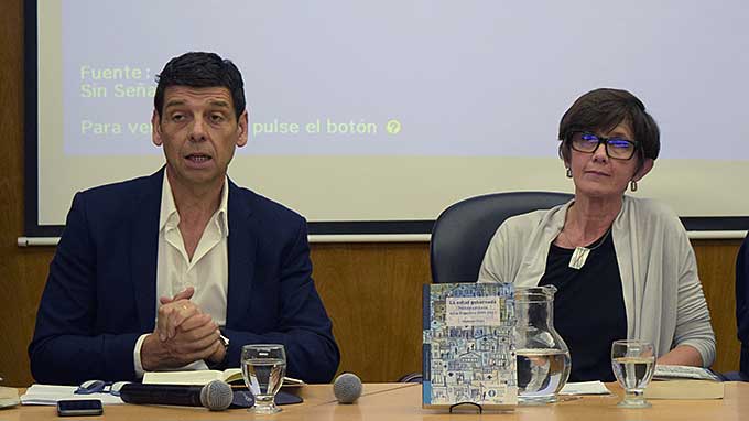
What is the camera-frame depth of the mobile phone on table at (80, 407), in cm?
329.1
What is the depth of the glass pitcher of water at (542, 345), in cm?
348.4
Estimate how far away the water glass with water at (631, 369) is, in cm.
340.8
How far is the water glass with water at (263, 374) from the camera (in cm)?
331.3
